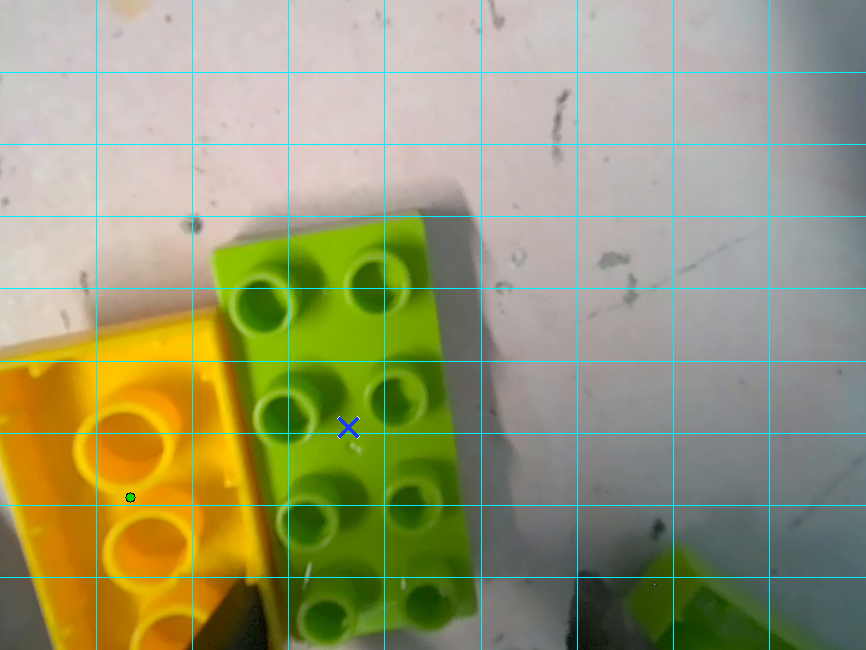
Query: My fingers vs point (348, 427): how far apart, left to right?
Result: Around 0.007 meters to the left.
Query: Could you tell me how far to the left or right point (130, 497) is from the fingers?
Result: For point (130, 497): 0.040 meters to the left.
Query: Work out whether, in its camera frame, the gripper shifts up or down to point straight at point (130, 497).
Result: It's up.
